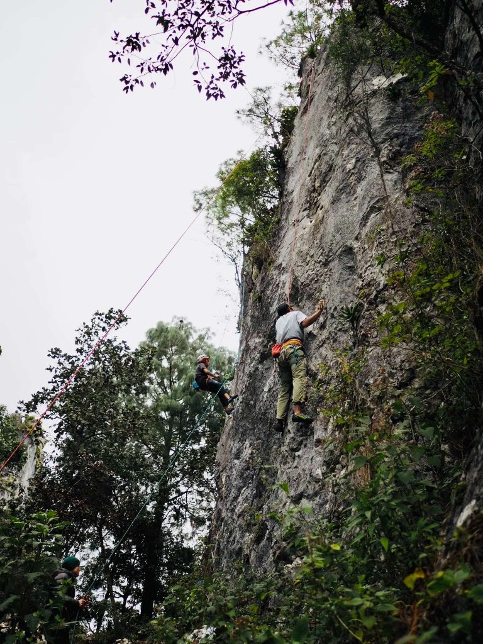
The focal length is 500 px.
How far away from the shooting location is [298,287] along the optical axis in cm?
841

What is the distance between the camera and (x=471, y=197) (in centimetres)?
489

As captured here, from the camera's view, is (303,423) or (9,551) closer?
(9,551)

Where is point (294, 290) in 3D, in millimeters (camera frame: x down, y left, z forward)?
(-536, -904, 8531)

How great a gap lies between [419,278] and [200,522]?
1424 cm

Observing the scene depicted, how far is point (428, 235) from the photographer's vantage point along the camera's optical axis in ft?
16.7

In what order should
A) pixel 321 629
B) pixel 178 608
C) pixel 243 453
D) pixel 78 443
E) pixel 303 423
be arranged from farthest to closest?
pixel 78 443
pixel 243 453
pixel 303 423
pixel 178 608
pixel 321 629

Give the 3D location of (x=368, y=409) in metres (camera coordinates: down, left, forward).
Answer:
(0.88, -1.28, 5.00)

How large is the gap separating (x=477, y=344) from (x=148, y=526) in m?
14.3

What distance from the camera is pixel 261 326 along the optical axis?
10008 mm

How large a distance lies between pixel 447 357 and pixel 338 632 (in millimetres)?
2135

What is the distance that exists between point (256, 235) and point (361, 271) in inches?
252

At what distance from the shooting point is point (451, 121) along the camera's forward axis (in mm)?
5012

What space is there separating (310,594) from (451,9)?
674 centimetres

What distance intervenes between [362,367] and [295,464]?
183cm

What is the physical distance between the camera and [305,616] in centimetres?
283

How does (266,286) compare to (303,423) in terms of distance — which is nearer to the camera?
(303,423)

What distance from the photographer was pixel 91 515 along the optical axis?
1341 cm

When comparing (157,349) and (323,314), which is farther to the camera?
(157,349)

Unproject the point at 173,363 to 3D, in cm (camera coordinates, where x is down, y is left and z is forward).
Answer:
(158, 259, 1878)

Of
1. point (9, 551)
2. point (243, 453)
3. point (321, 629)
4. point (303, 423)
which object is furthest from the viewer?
point (243, 453)

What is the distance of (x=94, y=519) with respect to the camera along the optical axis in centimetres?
1372

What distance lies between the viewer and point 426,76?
6500 mm
